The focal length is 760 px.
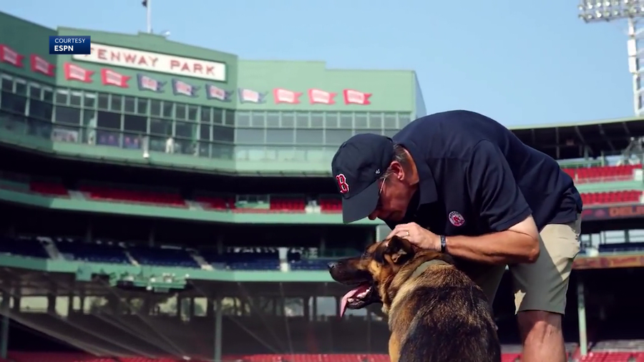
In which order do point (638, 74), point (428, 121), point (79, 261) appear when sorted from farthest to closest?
point (638, 74)
point (79, 261)
point (428, 121)

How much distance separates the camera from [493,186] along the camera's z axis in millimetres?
3359

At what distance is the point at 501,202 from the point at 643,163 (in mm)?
34199

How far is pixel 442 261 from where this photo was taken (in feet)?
11.7

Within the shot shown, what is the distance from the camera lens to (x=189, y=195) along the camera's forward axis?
37.9 metres

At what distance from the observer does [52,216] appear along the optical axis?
116 feet

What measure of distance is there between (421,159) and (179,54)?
3459cm

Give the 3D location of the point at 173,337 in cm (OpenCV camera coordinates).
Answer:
(-678, 714, 3478)

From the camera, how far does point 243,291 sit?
119 ft

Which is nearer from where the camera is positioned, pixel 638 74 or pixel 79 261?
pixel 79 261

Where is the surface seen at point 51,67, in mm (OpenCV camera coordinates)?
(-12202, -5110, 34312)

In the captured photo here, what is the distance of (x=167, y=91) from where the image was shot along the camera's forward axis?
36.5 meters

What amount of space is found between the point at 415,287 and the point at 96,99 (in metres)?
33.9

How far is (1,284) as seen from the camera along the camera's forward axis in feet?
105

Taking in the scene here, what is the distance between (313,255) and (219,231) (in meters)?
4.87

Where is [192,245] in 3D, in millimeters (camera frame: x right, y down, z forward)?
(-6508, 3227, 38375)

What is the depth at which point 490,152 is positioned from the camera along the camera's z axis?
3.39 meters

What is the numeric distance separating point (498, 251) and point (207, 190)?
3535cm

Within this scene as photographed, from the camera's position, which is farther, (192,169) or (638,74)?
(638,74)

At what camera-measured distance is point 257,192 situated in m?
38.3

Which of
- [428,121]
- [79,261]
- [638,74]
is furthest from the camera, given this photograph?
[638,74]

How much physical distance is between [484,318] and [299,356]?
31195 millimetres

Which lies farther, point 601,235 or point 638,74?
point 638,74
